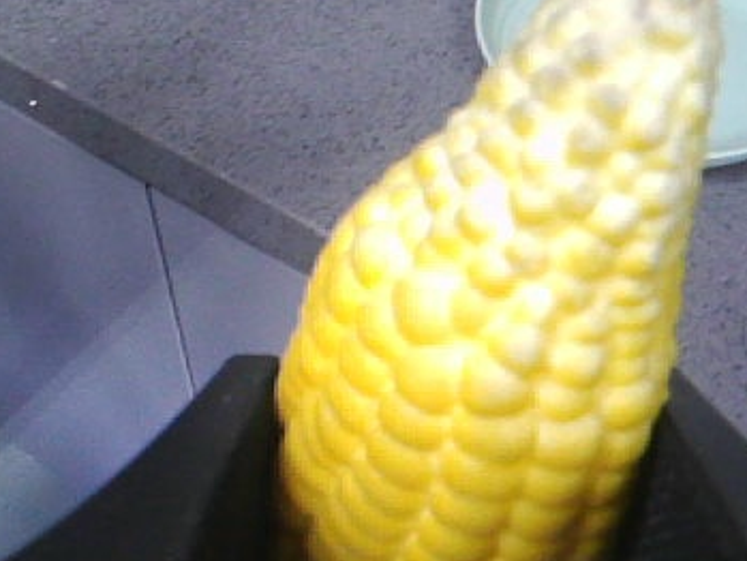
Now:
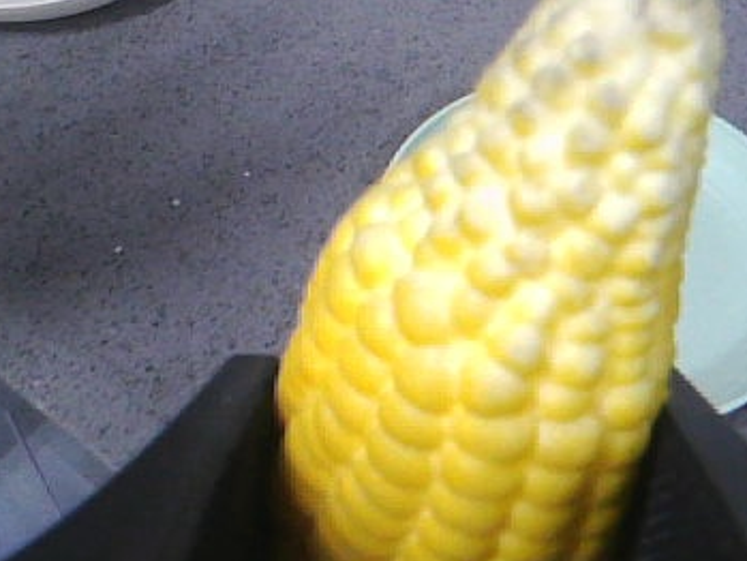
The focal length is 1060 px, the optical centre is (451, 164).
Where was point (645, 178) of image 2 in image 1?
moved
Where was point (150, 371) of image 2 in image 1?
[306, 149]
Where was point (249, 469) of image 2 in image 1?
on the gripper
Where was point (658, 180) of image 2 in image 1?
moved
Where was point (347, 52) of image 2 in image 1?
out of view
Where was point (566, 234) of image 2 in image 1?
moved
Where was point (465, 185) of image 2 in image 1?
moved
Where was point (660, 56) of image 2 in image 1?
moved
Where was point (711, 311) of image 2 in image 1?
out of view
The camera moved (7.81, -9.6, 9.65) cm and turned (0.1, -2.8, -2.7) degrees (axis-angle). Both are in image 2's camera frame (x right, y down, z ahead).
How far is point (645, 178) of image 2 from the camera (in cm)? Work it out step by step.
Match in image 1: it moved, so can't triangulate
Depth: about 9.0 cm
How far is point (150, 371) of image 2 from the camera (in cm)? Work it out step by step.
Match in image 1: (306, 149)
Lens distortion: small
With the camera's turn undone = (306, 149) rotated by (-0.1, 2.8, 2.7) degrees = (359, 145)
Parallax in y = 145 - 371 = -226 px
Pixels from centre = 145 - 164 = -19 px
Depth = (focal length * move down - pixels from centre * move ahead) / parallax = (1060 * (-9.6) - (-19) * 9.65) / (-226) = (-10176 - (-183.35)) / (-226) = -9992.65 / (-226) = 44.2 cm
